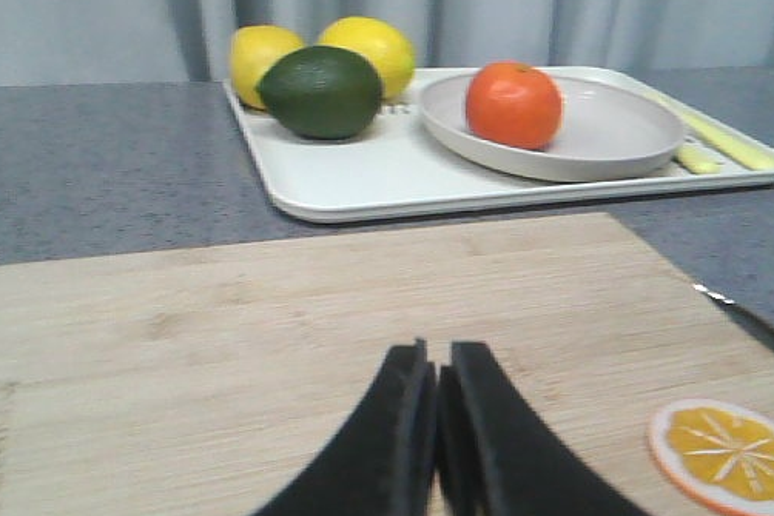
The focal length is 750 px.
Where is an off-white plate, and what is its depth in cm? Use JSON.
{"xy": [622, 137], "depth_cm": 60.6}
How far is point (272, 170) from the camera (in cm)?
49.0
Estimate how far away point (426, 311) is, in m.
0.34
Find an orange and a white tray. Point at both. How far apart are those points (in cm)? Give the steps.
Orange: pixel (515, 103), depth ≈ 51.6 cm
White tray: pixel (344, 174), depth ≈ 49.6 cm
Difference in the image plane ≈ 12.5 cm
Depth difference = 51.6 − 49.6 = 2.0 cm
Straight-line distance = √(difference in the image plane² + depth difference²) = √(12.5² + 2.0²) = 12.7 cm
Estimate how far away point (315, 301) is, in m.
0.34
